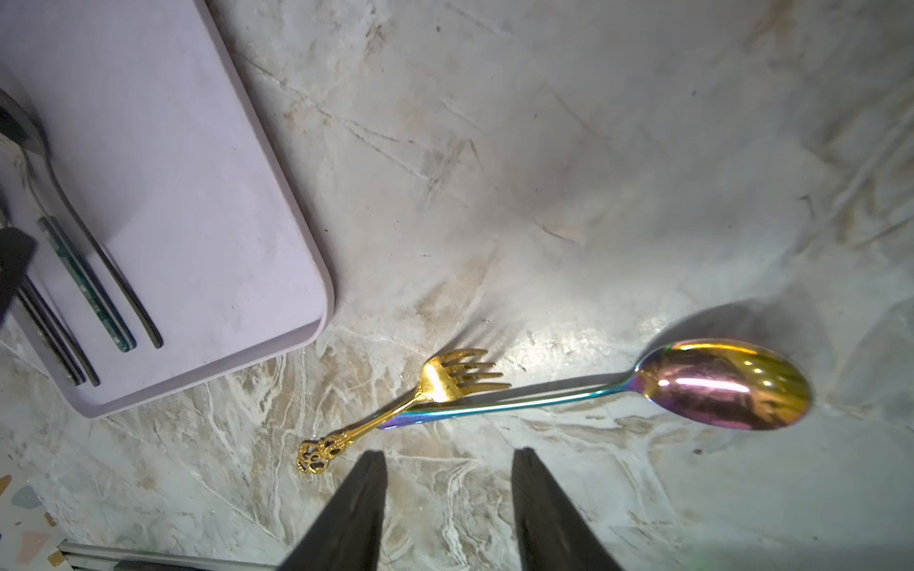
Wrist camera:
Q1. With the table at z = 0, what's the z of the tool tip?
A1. 0.081 m.

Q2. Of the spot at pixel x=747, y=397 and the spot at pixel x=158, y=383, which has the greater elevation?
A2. The spot at pixel x=747, y=397.

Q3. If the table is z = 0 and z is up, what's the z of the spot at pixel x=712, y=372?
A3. 0.018 m.

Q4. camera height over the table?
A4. 0.152 m.

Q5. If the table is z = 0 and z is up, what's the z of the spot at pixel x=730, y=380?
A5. 0.020 m.

